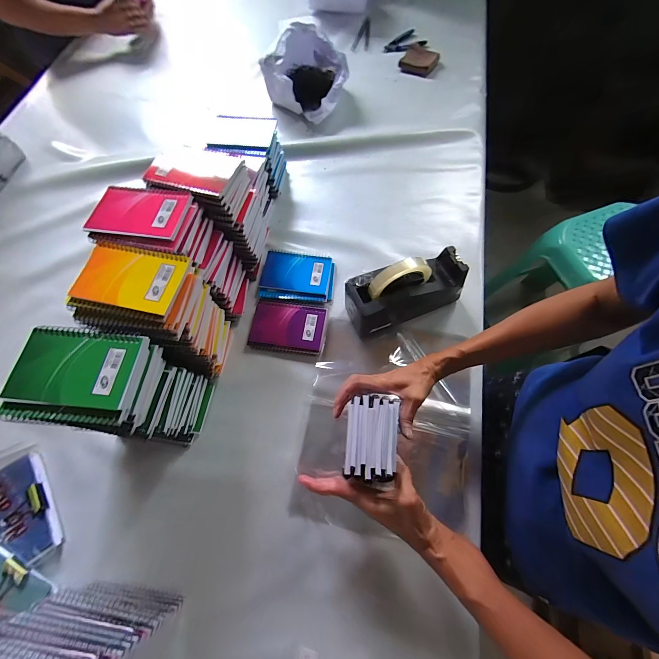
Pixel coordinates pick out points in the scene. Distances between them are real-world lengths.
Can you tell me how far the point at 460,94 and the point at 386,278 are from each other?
0.708 meters

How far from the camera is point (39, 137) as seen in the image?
814mm

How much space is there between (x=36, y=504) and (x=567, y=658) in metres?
0.688

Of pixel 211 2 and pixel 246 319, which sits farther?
pixel 211 2

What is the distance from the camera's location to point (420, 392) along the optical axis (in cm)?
40.5

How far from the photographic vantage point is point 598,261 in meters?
0.877

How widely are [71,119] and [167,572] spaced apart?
111.7cm

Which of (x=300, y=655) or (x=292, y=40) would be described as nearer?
(x=300, y=655)

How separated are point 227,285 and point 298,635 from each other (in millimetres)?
523

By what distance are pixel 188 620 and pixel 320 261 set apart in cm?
58.5

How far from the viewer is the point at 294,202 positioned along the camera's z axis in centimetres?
70.3

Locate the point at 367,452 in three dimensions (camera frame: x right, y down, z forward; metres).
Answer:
(0.045, 0.145, 0.363)

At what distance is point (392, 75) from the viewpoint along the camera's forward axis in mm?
851

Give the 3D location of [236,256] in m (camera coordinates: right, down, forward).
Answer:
(-0.171, -0.134, 0.563)

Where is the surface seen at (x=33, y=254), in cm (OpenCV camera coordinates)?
(-66.8, -17.0, 69.1)

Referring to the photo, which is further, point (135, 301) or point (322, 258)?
point (322, 258)

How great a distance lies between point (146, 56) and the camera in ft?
3.396

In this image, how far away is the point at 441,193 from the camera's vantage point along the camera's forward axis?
689 mm

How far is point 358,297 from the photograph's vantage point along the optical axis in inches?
19.17

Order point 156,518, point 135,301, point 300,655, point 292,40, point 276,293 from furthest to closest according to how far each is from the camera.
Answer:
point 292,40, point 276,293, point 156,518, point 300,655, point 135,301

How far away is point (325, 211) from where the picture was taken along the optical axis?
0.690 metres

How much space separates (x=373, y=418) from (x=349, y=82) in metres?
0.886

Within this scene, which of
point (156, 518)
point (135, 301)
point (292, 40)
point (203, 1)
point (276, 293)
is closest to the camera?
point (135, 301)
